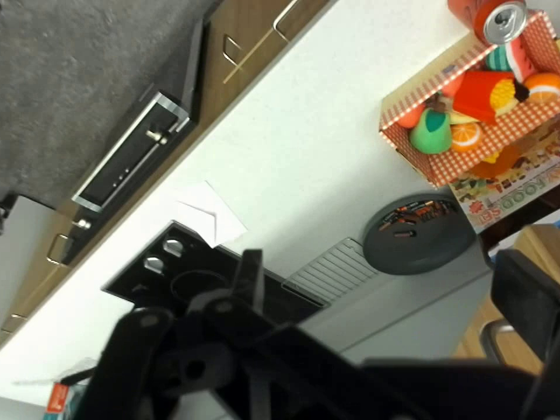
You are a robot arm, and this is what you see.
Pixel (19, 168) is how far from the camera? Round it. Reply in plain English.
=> Close to 1.91 meters.
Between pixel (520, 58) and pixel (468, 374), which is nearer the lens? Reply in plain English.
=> Closer: pixel (468, 374)
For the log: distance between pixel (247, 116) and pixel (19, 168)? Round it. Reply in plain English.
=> About 1.58 meters, straight-line.
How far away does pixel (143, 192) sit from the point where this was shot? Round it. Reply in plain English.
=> Somewhere near 0.92 meters.
